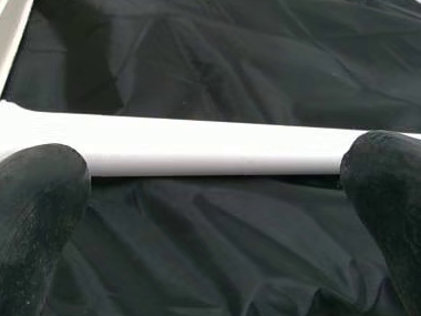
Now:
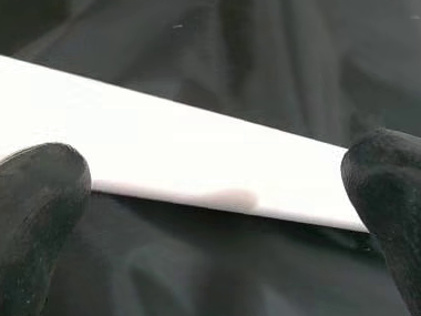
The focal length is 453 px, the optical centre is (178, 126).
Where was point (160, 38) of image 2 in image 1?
[175, 108]
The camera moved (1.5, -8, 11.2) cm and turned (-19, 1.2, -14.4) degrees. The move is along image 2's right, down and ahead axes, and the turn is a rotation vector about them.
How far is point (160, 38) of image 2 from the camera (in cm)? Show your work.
Match in image 1: (175, 108)
Lens distortion: small
Corrected for the turn = (175, 108) rotated by (19, -1.2, 14.4) degrees = (190, -50)
Parallax in y = -50 - 38 = -88 px
Pixels from centre = -50 - 126 = -176 px
Depth = (focal length * move down - pixels from centre * move ahead) / parallax = (453 * (-8) - (-176) * 11.2) / (-88) = (-3624 - (-1971.2)) / (-88) = -1652.8 / (-88) = 18.8 cm
